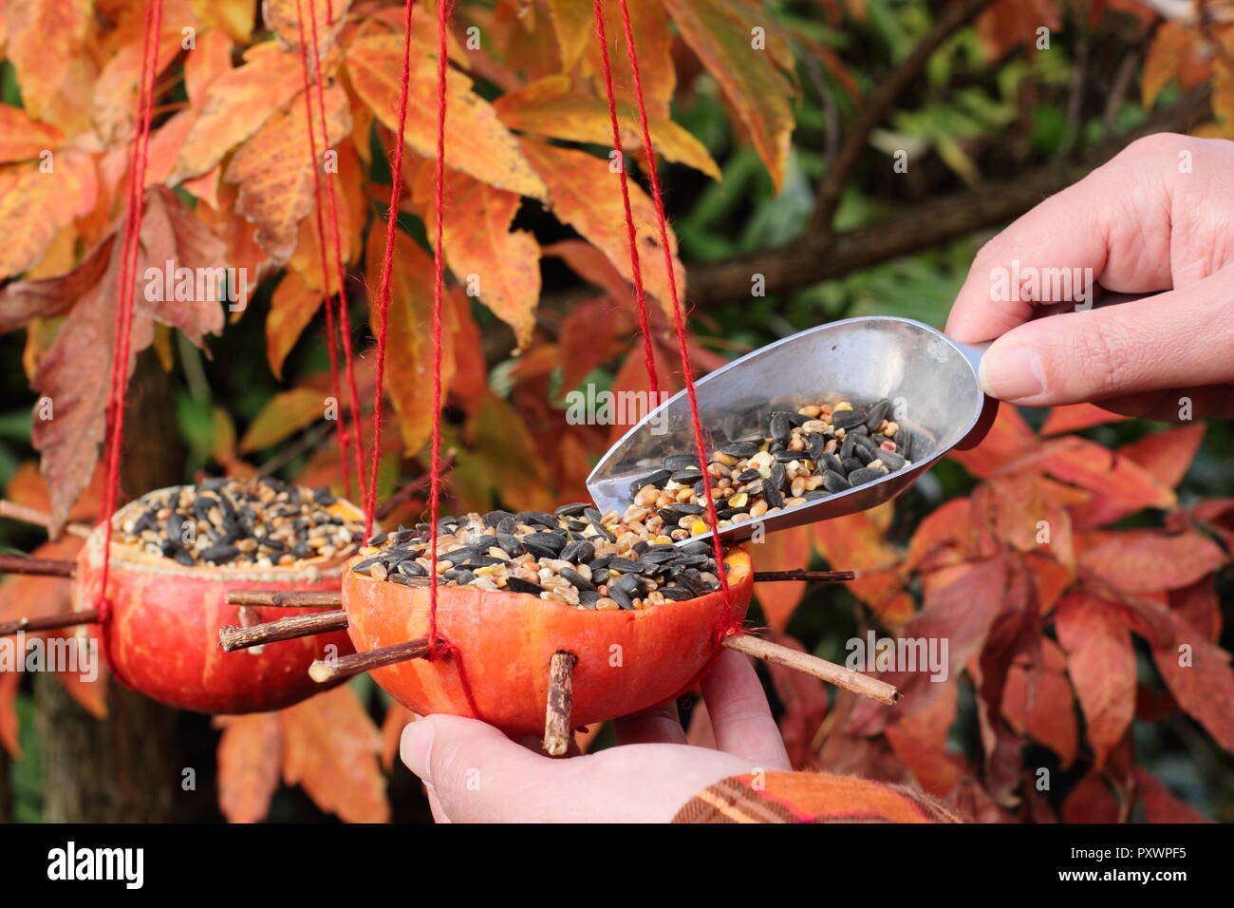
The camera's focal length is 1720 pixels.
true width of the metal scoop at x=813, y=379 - 6.5 cm
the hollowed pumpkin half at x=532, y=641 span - 11.1 cm
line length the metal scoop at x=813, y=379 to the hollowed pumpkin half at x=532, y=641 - 17.7 cm
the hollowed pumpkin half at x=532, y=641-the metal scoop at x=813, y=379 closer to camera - the hollowed pumpkin half
